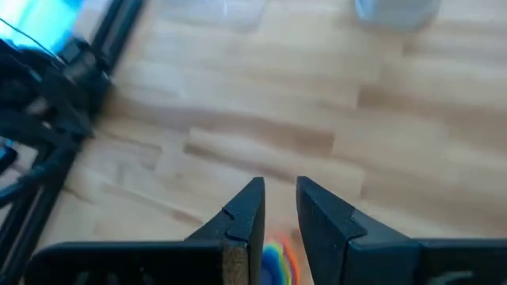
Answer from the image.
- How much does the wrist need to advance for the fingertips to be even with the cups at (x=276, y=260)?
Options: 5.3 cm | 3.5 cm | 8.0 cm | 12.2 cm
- 12.2 cm
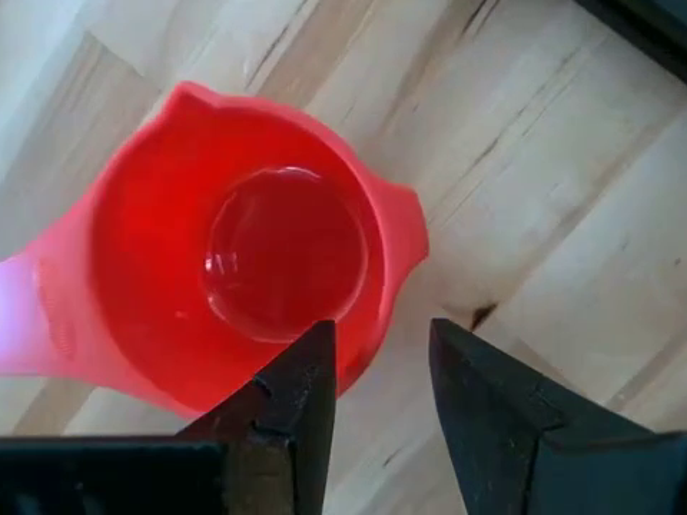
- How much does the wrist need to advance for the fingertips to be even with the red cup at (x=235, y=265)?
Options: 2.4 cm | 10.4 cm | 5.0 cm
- 5.0 cm
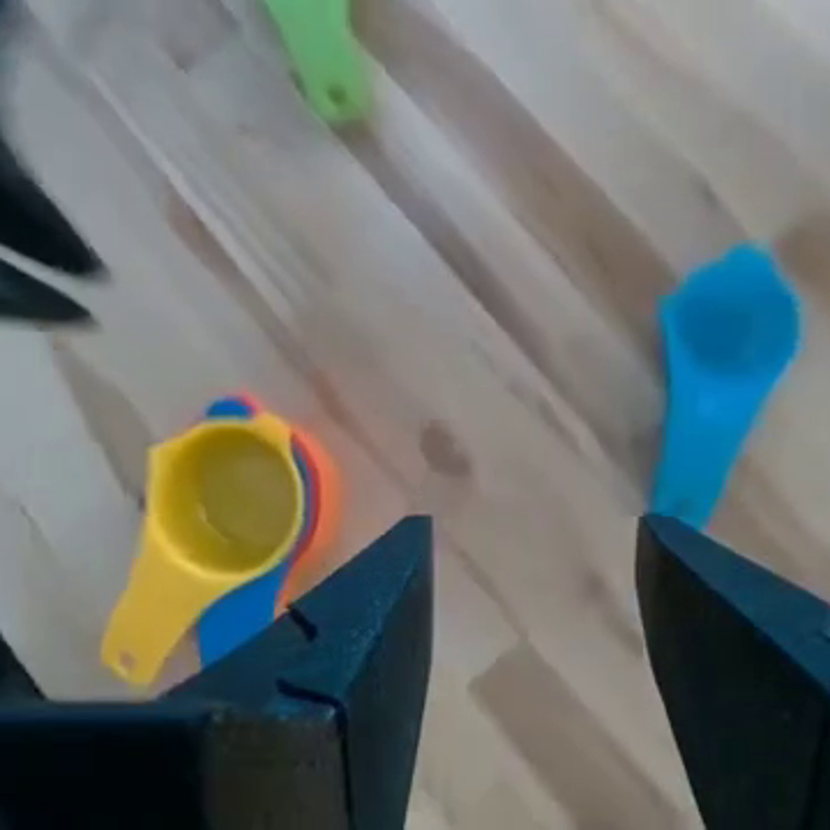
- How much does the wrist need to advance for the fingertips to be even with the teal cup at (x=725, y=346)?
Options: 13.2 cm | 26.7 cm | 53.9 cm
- 26.7 cm
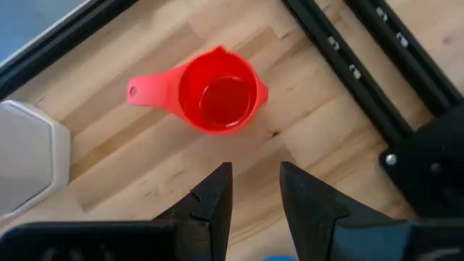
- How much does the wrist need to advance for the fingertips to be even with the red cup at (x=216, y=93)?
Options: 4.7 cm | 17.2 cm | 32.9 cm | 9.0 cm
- 17.2 cm
